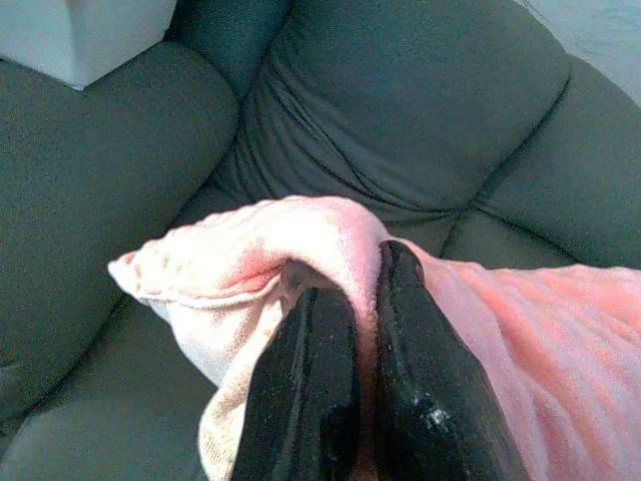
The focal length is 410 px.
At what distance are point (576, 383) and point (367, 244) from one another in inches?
2.96

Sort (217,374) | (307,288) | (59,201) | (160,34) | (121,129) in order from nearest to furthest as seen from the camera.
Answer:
(307,288)
(217,374)
(59,201)
(121,129)
(160,34)

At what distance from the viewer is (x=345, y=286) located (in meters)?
0.08

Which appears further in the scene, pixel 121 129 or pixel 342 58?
pixel 342 58

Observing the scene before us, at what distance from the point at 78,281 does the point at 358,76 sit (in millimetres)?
548

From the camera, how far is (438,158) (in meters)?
0.79

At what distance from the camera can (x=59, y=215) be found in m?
0.36

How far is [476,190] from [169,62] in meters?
0.65

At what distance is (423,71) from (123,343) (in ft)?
2.05

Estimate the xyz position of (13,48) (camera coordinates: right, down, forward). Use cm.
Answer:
(-31.8, -19.3, 41.3)

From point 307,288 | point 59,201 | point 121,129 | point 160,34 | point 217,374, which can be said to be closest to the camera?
point 307,288

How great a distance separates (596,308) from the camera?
0.510 feet

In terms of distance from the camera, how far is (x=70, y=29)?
0.39m

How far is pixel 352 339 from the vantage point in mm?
69

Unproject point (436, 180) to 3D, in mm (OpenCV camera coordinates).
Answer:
(224, -116, 815)

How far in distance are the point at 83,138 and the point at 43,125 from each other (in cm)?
3.6

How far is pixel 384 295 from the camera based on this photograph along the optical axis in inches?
3.03

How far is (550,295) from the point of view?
15.6 centimetres

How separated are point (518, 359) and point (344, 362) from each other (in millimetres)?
78

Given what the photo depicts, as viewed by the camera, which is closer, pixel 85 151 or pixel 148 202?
pixel 85 151

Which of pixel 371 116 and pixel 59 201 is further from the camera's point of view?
pixel 371 116

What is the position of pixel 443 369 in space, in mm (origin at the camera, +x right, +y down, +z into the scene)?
(18, 20, 62)

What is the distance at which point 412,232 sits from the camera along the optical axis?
85.2cm
